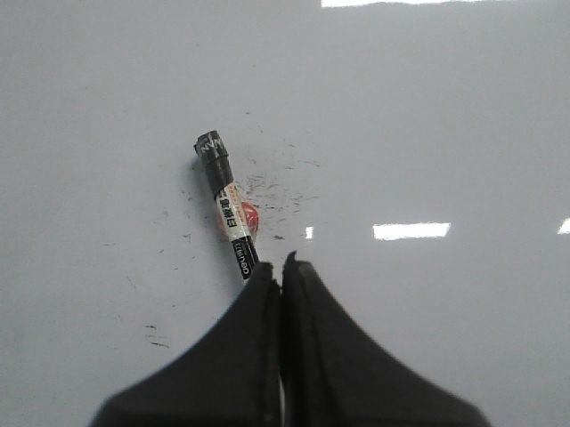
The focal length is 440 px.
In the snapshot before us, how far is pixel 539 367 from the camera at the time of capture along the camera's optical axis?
314 mm

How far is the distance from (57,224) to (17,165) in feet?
0.184

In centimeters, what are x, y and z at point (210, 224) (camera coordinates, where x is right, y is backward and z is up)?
(-5.7, -32.9, -2.3)

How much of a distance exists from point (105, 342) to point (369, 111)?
25.9cm

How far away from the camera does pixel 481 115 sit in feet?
1.128

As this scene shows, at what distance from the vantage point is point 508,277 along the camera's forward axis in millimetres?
324

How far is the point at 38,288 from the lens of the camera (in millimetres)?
318

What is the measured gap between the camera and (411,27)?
1.160ft

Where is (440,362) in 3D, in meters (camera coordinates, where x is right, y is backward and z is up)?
(0.110, -0.314, -0.121)

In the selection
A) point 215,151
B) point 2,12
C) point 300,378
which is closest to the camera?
point 300,378

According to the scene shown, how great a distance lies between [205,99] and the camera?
1.126 feet

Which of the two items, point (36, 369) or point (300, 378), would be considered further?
point (36, 369)

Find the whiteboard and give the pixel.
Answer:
[446, 133]

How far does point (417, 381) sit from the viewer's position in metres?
0.067

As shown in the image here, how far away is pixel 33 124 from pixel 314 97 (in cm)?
21.7

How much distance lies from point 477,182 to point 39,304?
0.335m

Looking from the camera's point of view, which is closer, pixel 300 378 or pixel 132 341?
pixel 300 378

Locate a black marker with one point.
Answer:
(230, 208)

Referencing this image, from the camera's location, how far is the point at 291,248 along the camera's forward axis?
1.072 ft
